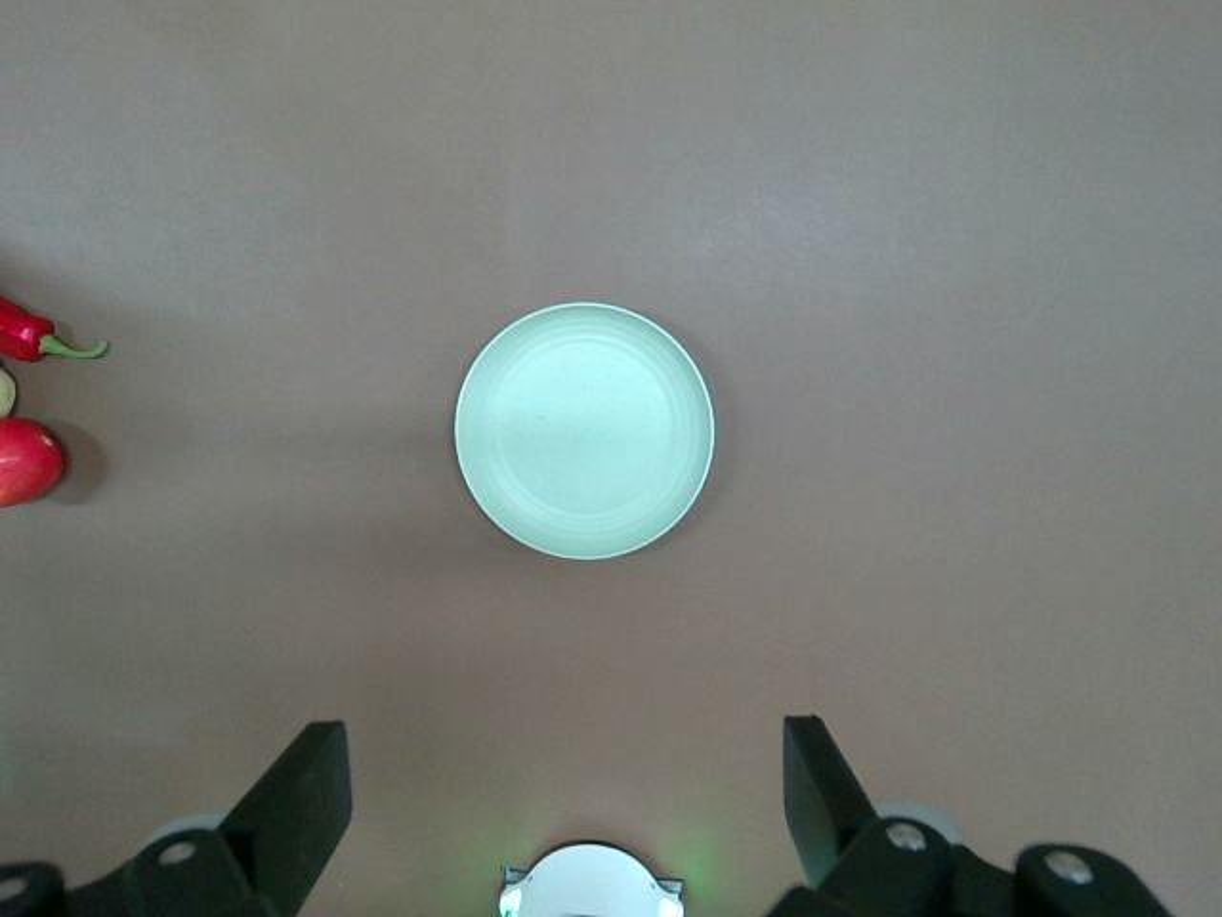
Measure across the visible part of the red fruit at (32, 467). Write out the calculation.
Actual span ~ 6.9 cm
Edge pixels: (32, 423), (32, 499)
Span in the image = 499 - 423 = 76 px
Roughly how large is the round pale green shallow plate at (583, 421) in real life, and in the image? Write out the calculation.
Actual span ~ 22.5 cm
Edge pixels: (455, 430), (713, 430)
Span in the image = 713 - 455 = 258 px
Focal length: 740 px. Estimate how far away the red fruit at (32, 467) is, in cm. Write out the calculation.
Depth = focal length * actual span / span in the image = 740 * 6.9 / 76 = 67.2 cm
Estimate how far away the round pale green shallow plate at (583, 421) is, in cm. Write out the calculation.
Depth = focal length * actual span / span in the image = 740 * 22.5 / 258 = 64.5 cm
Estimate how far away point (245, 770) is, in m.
0.756
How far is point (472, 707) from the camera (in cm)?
72.7
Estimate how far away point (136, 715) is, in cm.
74.8
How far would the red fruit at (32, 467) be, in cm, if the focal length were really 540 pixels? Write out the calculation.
Depth = focal length * actual span / span in the image = 540 * 6.9 / 76 = 49.0 cm
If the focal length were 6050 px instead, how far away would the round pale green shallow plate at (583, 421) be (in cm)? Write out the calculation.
Depth = focal length * actual span / span in the image = 6050 * 22.5 / 258 = 527.6 cm
